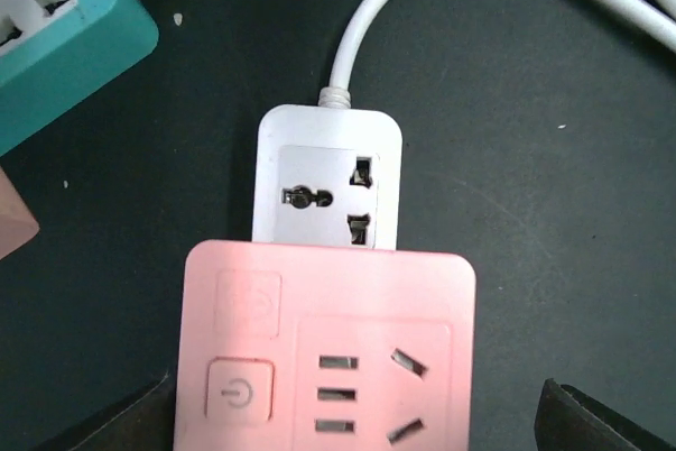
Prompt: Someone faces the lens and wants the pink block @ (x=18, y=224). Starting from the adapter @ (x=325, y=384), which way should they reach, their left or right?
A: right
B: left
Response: A

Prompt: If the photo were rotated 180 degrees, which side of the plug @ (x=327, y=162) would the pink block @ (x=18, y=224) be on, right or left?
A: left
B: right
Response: B

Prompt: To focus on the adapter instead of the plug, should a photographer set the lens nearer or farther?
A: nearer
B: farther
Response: A

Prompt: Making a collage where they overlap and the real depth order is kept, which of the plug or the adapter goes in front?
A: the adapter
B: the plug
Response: A

